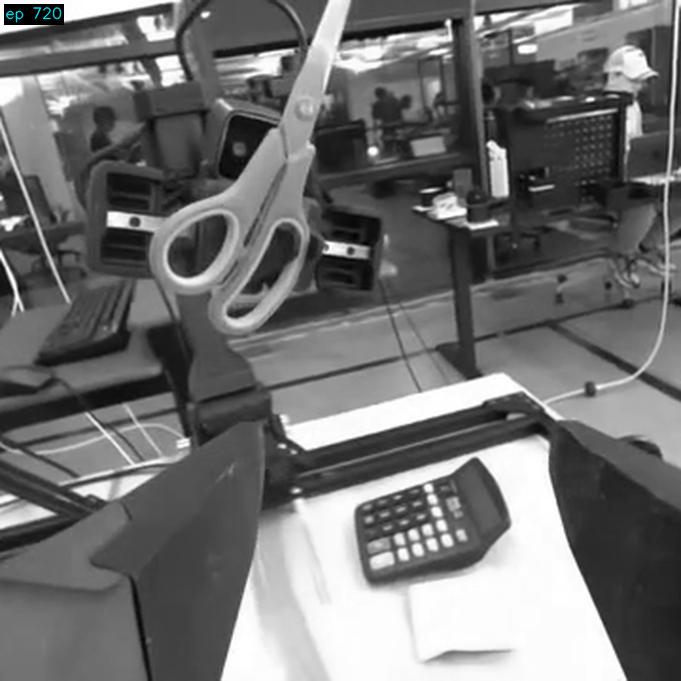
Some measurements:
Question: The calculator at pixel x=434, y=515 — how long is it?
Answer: Based on the photo, the length of the calculator at pixel x=434, y=515 is estimated at 15.2 centimeters.

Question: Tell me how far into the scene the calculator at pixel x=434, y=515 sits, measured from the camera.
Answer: The distance from the camera to the calculator at pixel x=434, y=515 is 61.7 centimeters.

